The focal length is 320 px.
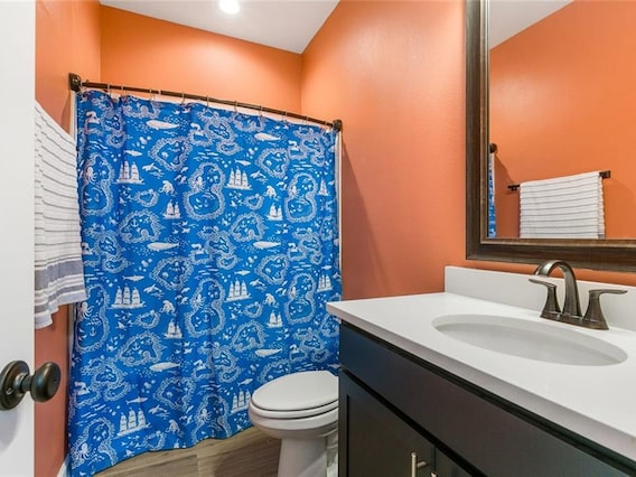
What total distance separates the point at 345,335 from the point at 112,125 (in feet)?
4.90

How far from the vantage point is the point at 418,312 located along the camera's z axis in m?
0.98

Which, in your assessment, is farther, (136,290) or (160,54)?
(160,54)

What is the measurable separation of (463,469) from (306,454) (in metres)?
0.96

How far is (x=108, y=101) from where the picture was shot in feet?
5.12

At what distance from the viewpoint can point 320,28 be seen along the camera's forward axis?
7.92 feet

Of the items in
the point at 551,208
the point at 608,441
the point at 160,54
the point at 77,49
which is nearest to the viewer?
the point at 608,441

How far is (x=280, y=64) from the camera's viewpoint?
107 inches

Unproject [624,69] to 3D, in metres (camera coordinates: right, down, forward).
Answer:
(0.81, -0.45, 0.84)

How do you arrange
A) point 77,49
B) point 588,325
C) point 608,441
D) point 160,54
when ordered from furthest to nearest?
1. point 160,54
2. point 77,49
3. point 588,325
4. point 608,441

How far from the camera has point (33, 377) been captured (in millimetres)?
469

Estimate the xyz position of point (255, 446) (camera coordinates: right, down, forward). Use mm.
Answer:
(-334, 1118, 1732)

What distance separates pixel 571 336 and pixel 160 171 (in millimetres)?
1807

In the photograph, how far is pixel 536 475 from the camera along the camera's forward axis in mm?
492

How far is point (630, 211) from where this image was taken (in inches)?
32.5

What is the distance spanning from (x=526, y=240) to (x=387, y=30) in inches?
51.5

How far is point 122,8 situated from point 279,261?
2.08 metres

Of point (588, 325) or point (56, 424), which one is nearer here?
point (588, 325)

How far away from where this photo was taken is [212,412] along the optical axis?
1.79 meters

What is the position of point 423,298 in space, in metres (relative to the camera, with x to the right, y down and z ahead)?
(0.40, 0.22, 1.19)

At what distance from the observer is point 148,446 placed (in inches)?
65.5

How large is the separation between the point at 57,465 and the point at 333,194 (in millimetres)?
1897

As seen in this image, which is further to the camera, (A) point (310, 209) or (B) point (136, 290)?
(A) point (310, 209)
